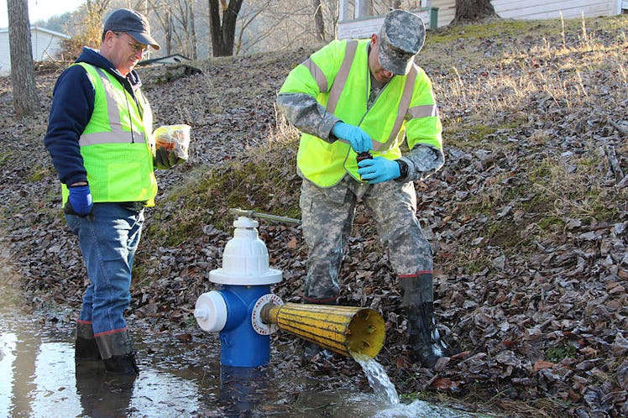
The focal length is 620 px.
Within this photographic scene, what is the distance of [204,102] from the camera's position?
13.8 meters

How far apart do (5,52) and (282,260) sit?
146 ft

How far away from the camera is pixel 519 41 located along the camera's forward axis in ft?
45.3

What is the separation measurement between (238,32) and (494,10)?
39.3 m

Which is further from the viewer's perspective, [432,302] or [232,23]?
[232,23]

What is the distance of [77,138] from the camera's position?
149 inches

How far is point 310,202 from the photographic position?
4.35 metres

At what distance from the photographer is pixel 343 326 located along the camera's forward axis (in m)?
3.58

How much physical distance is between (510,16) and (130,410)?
59.0ft

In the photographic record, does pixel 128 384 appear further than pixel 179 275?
No

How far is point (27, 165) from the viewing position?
11.7 metres

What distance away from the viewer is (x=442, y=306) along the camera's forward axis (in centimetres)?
472

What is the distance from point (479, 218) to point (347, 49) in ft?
7.61

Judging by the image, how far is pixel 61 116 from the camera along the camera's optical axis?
12.2 ft

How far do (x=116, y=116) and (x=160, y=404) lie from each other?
5.96ft

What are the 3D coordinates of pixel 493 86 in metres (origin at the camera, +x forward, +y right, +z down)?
(9.48, 2.73, -1.87)

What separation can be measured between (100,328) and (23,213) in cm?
602

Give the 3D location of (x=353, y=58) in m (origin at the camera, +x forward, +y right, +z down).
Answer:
(4.06, 0.25, -0.98)

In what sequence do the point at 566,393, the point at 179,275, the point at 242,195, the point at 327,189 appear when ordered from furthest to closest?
1. the point at 242,195
2. the point at 179,275
3. the point at 327,189
4. the point at 566,393

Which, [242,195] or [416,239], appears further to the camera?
[242,195]

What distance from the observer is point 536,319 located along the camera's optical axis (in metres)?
4.19

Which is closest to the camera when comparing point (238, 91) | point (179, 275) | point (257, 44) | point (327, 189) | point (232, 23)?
point (327, 189)

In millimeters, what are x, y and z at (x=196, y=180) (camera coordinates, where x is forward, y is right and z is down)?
(8156, -1546, -380)
